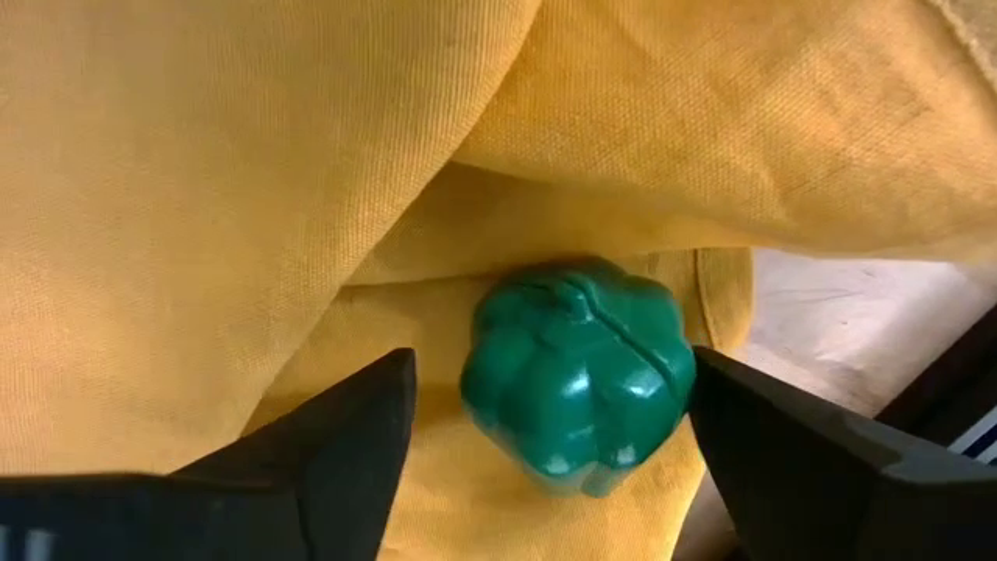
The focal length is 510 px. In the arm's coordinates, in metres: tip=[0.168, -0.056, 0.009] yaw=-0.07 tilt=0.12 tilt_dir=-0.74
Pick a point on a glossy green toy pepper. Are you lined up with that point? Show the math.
Glossy green toy pepper: pixel (580, 368)
Where the gripper would land: (558, 367)
Gap right in the image ≈ 0.000 m
Gap up in the image ≈ 0.011 m
Image right, in the arm's axes = (cos(yaw), sin(yaw)) = (cos(-0.07), sin(-0.07)) = (0.998, -0.070)
Image up, in the arm's axes = (-sin(yaw), cos(yaw)) = (0.070, 0.998)
Move = gap right × image right + gap up × image up = 0.000 × (0.998, -0.070) + 0.011 × (0.070, 0.998) = (0.001, 0.011) m
Goal = tip + move = (0.168, -0.056) + (0.001, 0.011) = (0.169, -0.045) m
Distance to move = √(0.001² + 0.011²) = 0.011 m
Lined up (within 0.02 m)? 0.011 < 0.02, so yes
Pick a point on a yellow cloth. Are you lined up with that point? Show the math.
Yellow cloth: pixel (292, 162)
Where the gripper would land: (558, 367)
Gap right in the image ≈ -0.045 m
Gap up in the image ≈ 0.046 m
Image right, in the arm's axes = (cos(yaw), sin(yaw)) = (cos(-0.07), sin(-0.07)) = (0.998, -0.070)
Image up, in the arm's axes = (-sin(yaw), cos(yaw)) = (0.070, 0.998)
Move = gap right × image right + gap up × image up = -0.045 × (0.998, -0.070) + 0.046 × (0.070, 0.998) = (-0.042, 0.049) m
Goal = tip + move = (0.168, -0.056) + (-0.042, 0.049) = (0.126, -0.007) m
Distance to move = √((-0.042)² + 0.049²) = 0.065 m
Lined up (within 0.02 m)? 0.065 ≥ 0.02, so no
